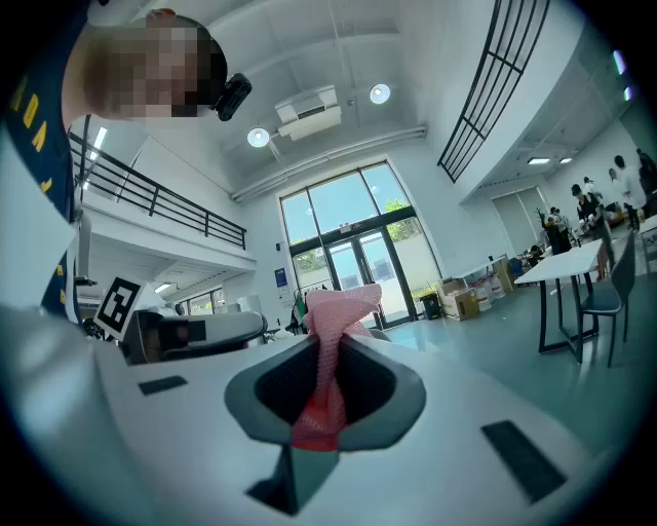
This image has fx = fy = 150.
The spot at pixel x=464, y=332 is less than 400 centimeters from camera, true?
Yes.
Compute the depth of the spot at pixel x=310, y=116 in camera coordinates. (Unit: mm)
2979 millimeters.
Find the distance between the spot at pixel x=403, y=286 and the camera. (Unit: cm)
358.7 centimeters.
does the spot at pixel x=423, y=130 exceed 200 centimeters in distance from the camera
Yes.
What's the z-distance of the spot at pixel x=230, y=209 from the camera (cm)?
396.6 centimeters.
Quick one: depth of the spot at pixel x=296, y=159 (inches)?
160.4 inches.
